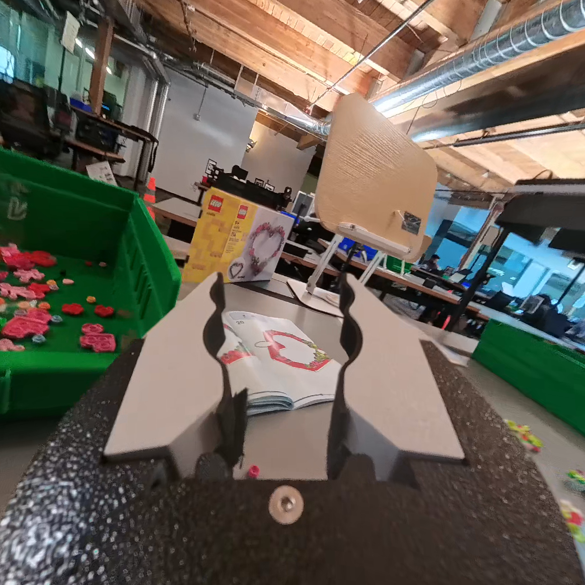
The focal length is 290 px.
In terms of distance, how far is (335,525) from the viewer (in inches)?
1.80

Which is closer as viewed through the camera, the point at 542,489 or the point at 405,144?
the point at 542,489

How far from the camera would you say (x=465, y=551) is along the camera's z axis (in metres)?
0.044

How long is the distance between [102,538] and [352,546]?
3.9 centimetres

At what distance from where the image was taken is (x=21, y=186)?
304 mm

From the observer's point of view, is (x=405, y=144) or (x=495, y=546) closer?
(x=495, y=546)

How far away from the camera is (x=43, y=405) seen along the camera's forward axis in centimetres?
13.9

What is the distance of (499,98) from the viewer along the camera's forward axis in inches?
120.43

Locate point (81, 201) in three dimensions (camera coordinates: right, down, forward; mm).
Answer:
(-251, -106, 338)

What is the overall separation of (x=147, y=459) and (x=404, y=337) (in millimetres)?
78

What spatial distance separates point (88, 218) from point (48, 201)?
0.040 metres

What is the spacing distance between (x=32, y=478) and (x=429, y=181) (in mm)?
794

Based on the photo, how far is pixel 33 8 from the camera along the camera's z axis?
4785mm

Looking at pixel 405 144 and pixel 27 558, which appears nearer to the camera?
pixel 27 558

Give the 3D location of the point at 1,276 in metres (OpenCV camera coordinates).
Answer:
(-0.259, -0.014, 0.248)

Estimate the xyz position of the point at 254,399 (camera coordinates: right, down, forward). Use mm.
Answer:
(-30, 84, 220)

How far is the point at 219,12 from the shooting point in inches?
178.77

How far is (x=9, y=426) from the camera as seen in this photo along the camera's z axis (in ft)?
0.489

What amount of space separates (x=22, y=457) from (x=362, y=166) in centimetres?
58.9

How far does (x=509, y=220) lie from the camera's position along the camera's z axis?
0.719 metres
